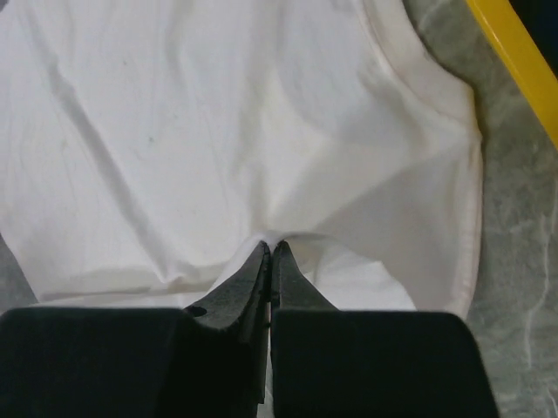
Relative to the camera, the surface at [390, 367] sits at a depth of 3.1cm.
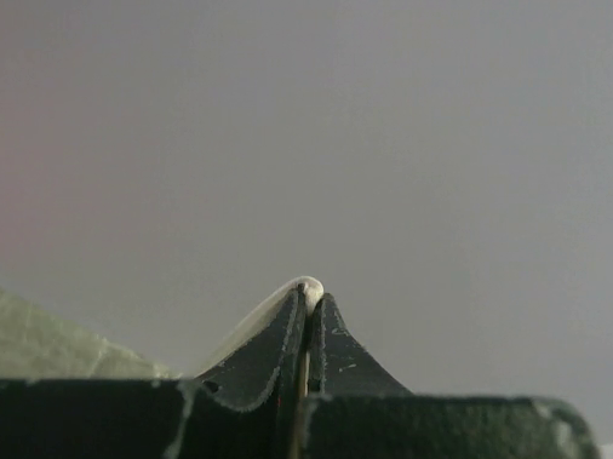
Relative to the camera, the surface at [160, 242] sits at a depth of 44.9cm.
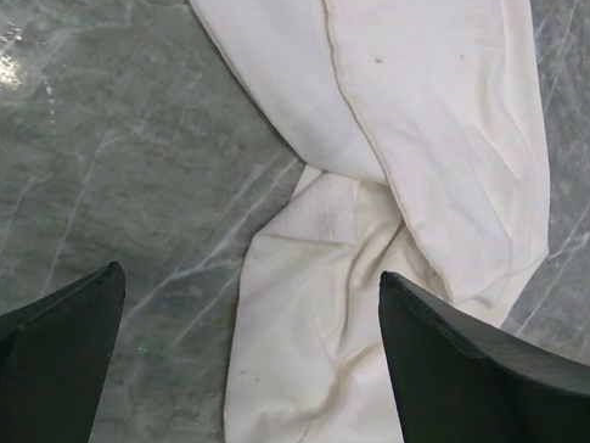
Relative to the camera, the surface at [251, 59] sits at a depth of 24.7cm.
